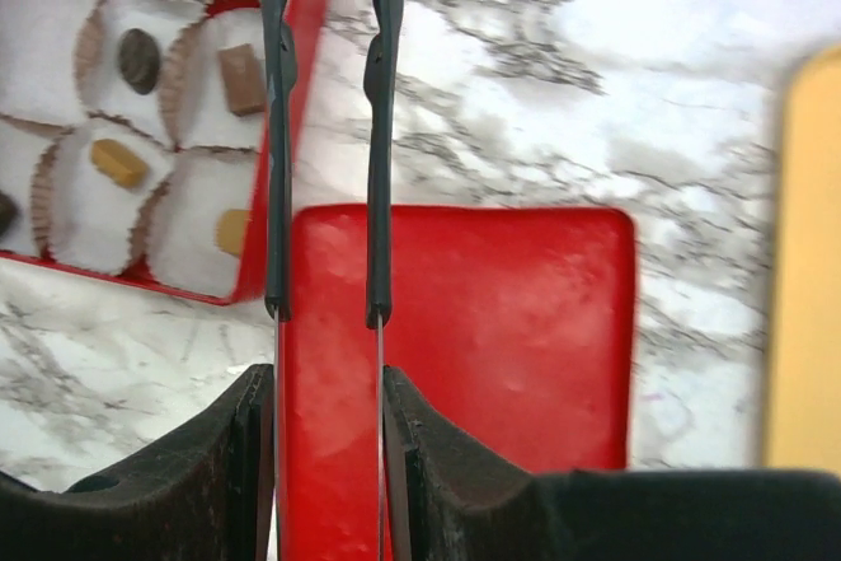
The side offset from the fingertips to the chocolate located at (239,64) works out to 5.7 cm to the left.
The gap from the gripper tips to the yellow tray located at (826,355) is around 32.2 cm.
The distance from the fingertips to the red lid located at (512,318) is 20.4 cm.
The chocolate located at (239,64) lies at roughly 31.3 cm from the camera.
